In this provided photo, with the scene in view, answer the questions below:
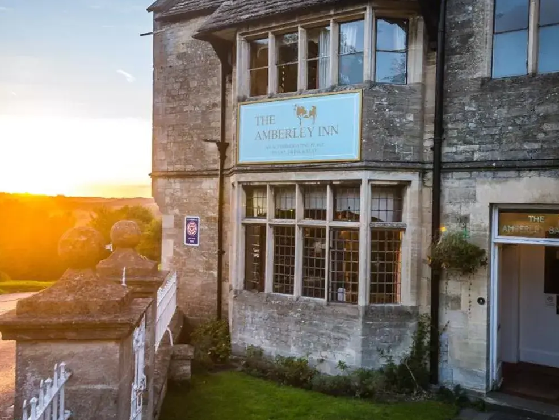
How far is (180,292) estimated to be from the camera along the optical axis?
40.8ft

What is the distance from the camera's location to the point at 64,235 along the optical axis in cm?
363

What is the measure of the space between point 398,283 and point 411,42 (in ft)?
13.8

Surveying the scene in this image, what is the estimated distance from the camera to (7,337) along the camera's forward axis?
338 centimetres

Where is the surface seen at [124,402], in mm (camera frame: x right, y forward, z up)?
(-1088, 3754, -1366)

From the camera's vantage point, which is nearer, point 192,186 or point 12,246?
point 192,186

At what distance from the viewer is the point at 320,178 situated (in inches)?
364

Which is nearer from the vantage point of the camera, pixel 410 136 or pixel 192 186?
pixel 410 136

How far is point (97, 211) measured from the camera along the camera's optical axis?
40668mm

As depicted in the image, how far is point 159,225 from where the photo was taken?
3179cm

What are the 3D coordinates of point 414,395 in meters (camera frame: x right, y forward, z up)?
(2.21, 8.26, -3.01)

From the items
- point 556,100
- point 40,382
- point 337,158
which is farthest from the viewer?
point 337,158

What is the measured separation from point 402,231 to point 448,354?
2.20 metres

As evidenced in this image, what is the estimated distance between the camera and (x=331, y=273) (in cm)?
926

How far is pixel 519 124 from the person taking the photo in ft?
25.8

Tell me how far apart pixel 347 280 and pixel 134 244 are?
15.7 feet

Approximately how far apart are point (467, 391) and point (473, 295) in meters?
1.55

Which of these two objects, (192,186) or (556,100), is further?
(192,186)

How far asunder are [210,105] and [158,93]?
5.77 ft

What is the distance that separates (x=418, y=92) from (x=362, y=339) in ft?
14.2

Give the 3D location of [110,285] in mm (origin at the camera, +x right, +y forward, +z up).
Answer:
(-1127, 3573, -509)

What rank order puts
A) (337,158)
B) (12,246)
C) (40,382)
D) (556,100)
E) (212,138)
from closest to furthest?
(40,382), (556,100), (337,158), (212,138), (12,246)

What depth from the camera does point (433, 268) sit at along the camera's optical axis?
851 cm
